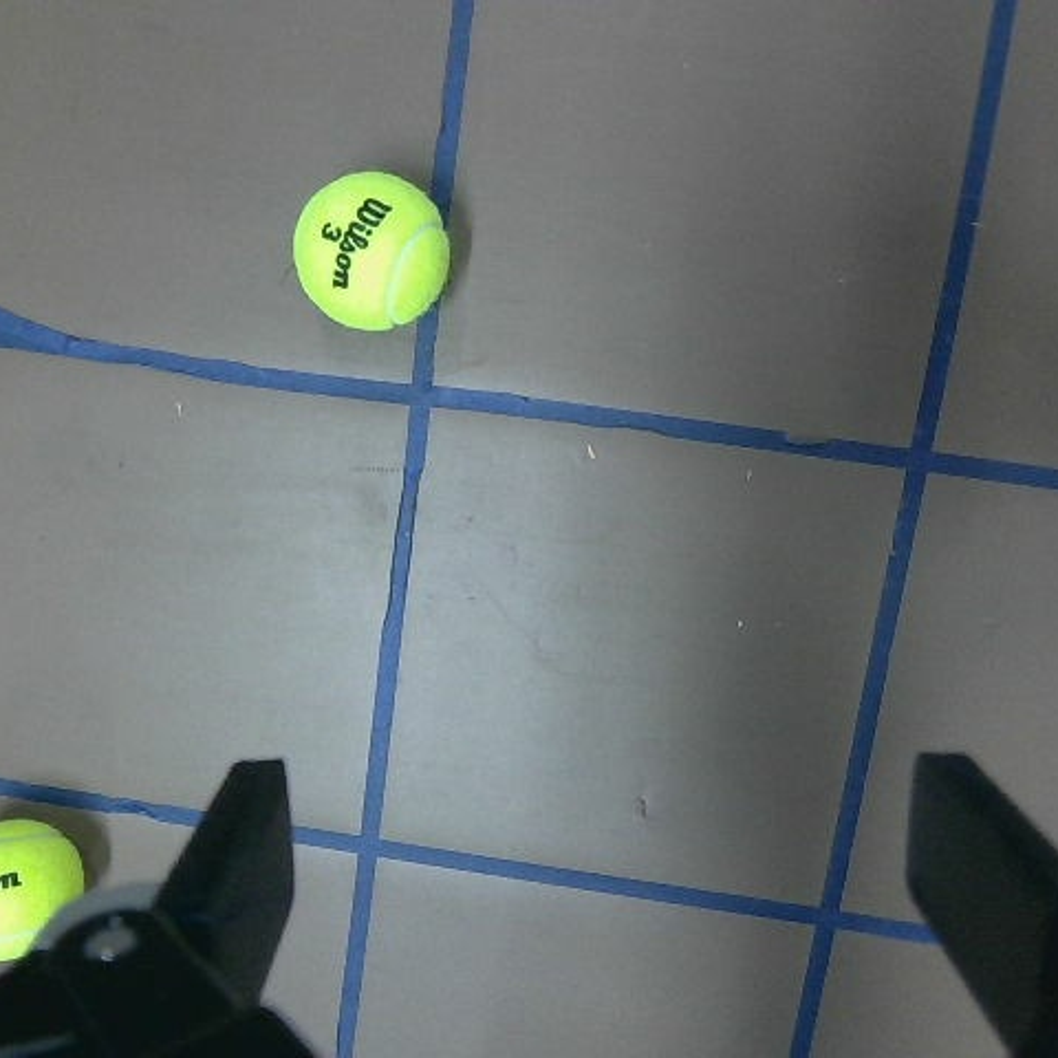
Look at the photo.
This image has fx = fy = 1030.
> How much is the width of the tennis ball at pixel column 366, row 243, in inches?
I'd say 2.6 inches.
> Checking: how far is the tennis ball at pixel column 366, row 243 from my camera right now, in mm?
Estimated at 422 millimetres.
